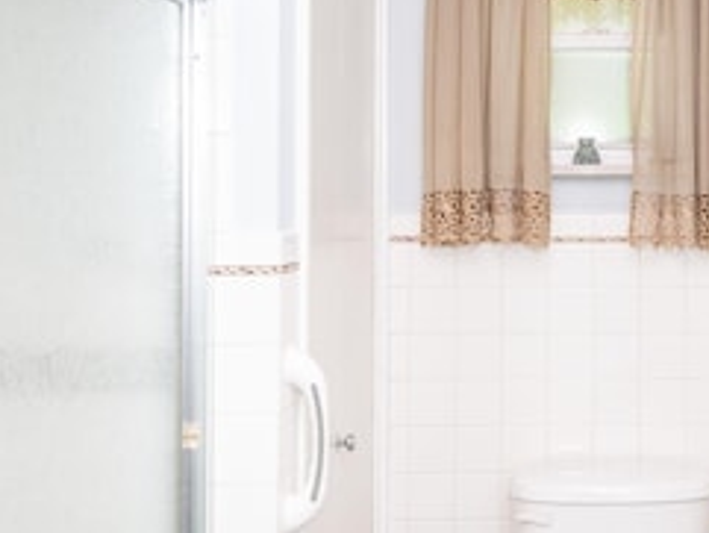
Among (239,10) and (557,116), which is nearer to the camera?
(239,10)

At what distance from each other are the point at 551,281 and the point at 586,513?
1.86ft

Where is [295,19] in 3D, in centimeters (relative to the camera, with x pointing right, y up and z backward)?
(-9, 42, -178)

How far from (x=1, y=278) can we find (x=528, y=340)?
143 cm

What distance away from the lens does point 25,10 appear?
127 cm

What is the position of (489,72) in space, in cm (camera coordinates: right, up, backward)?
(32, 46, -239)

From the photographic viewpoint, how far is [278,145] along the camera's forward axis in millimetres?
1724

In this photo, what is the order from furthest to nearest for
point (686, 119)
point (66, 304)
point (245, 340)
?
point (686, 119)
point (245, 340)
point (66, 304)

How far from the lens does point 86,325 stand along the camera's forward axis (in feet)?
4.59

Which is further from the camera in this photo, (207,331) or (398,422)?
(398,422)

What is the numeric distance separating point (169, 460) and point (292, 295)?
333 millimetres

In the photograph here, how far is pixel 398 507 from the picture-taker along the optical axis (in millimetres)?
2455

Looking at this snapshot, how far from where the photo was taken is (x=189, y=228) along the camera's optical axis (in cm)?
167

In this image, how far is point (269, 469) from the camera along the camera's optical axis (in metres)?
1.68

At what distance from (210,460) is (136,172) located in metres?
0.48

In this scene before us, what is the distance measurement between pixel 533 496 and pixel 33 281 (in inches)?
49.6

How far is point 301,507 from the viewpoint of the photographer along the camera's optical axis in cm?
172

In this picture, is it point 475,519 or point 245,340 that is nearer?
point 245,340

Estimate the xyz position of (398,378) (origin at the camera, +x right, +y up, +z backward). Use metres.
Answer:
(0.11, -0.27, -2.46)

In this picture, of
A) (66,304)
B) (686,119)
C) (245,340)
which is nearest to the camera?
(66,304)

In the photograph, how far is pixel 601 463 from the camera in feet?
7.51

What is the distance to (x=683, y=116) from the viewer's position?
7.43 feet

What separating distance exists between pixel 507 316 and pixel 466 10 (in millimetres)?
734
